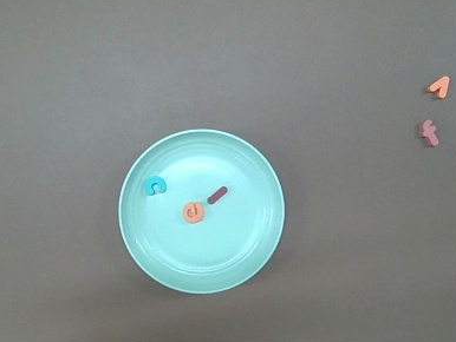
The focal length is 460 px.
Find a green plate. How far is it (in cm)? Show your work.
Location: (164, 264)
Opposite edges: (118, 211), (285, 211)
Size in the image = 285 − 118 = 167 px
Real size ≈ 19.8 cm
Distance = focal length × real size ÷ size in the image = 460 × 19.8 ÷ 167 = 54.5 cm
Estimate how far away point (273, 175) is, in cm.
53.7
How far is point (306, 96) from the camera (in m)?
0.552
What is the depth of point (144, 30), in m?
0.535
